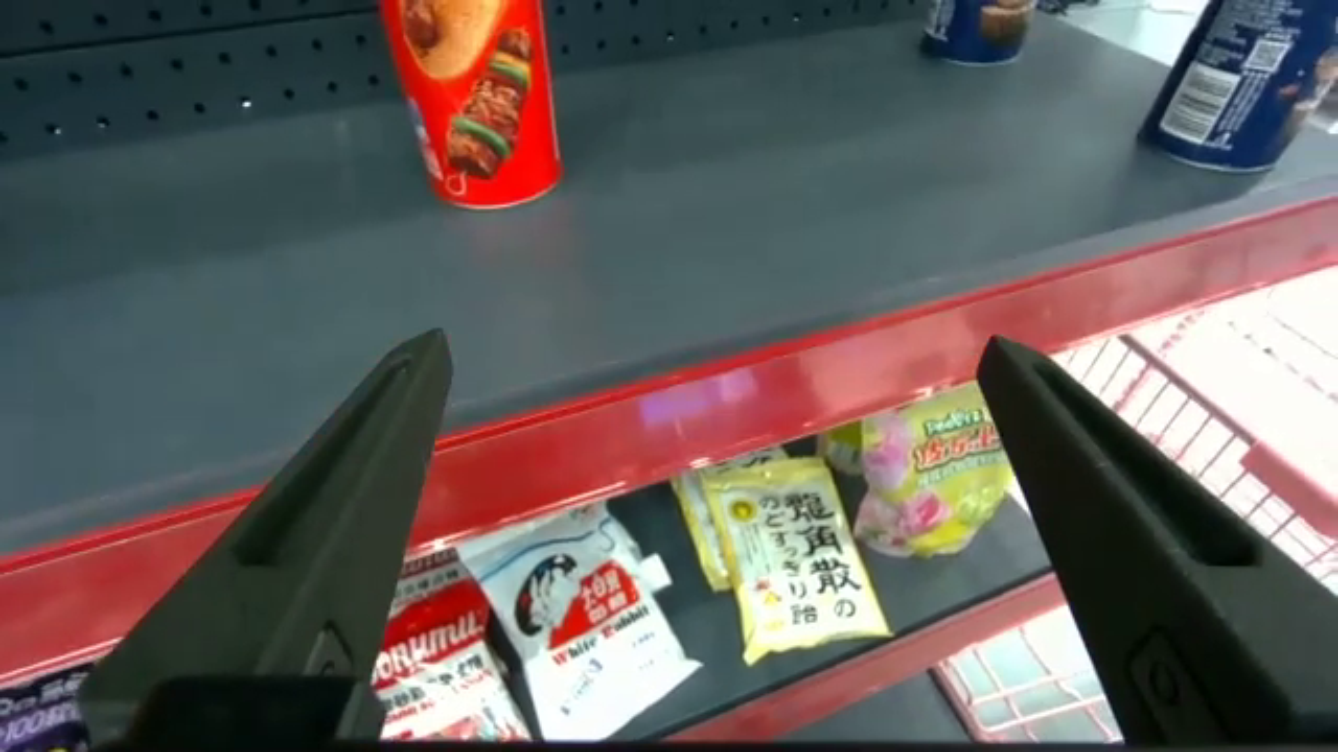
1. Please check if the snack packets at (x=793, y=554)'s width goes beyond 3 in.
yes
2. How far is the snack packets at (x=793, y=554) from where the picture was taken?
63.7 cm
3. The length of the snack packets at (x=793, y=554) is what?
18.4 cm
